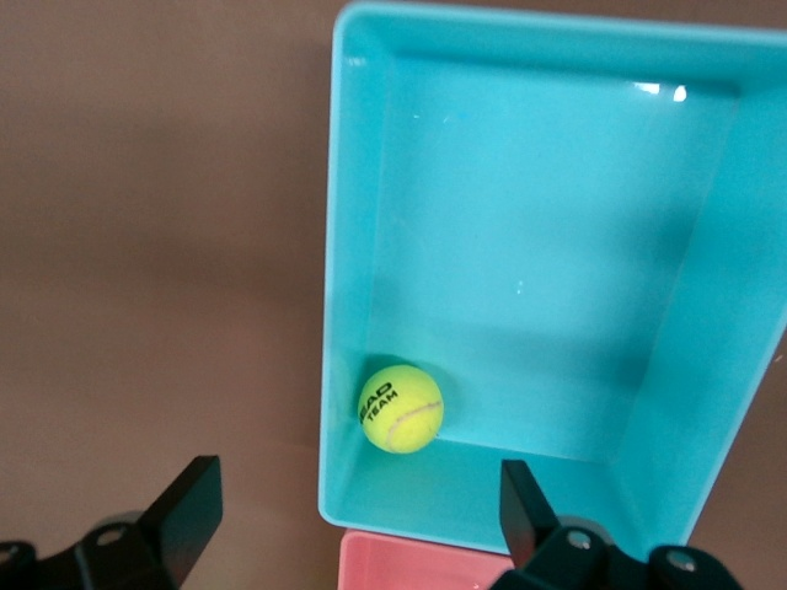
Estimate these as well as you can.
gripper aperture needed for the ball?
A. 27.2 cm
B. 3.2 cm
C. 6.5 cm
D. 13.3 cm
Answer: C. 6.5 cm
